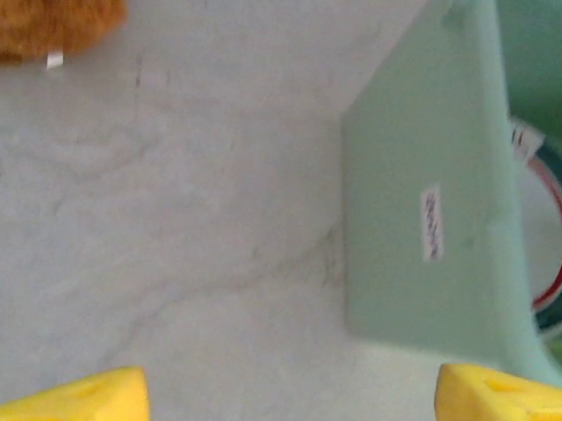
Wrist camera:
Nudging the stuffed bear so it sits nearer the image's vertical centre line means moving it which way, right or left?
right
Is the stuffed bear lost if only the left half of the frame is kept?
no
